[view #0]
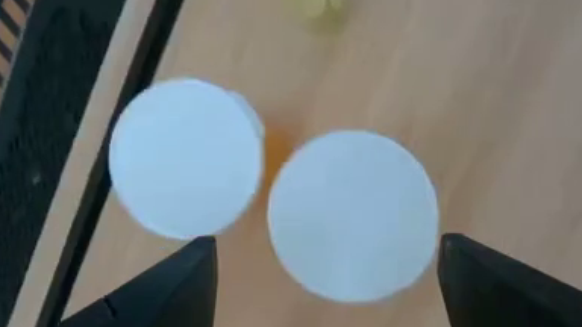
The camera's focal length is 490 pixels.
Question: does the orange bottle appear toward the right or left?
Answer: Left.

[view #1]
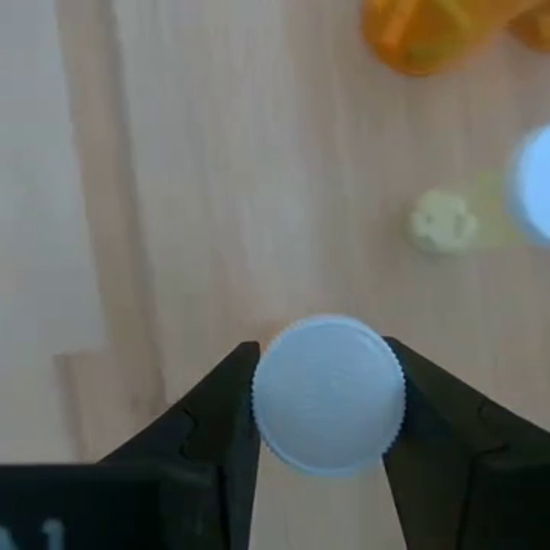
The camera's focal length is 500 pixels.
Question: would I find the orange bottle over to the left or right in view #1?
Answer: Right.

